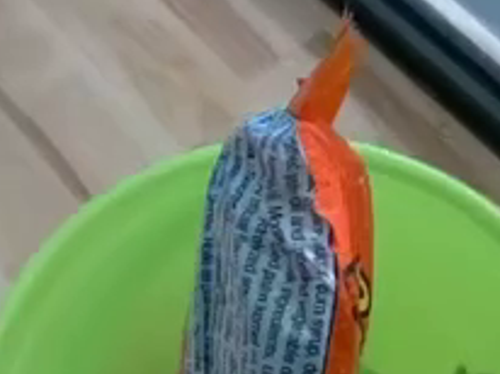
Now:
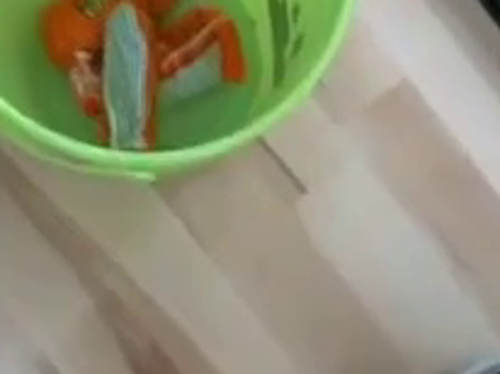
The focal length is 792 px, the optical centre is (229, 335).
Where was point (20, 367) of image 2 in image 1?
out of view
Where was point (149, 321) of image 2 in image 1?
out of view
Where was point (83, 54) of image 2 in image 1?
out of view
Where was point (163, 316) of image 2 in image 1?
out of view
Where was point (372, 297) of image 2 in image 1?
out of view
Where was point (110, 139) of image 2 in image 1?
out of view
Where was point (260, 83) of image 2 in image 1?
out of view
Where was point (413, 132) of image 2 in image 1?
out of view
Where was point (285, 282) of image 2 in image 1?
out of view
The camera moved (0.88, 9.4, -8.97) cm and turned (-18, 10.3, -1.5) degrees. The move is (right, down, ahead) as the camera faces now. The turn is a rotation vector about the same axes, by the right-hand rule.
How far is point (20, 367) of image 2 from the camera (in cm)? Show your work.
Match in image 1: out of view, so can't triangulate
Depth ≈ 36.8 cm
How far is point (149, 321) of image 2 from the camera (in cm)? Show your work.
Match in image 1: out of view, so can't triangulate
Depth ≈ 37.3 cm
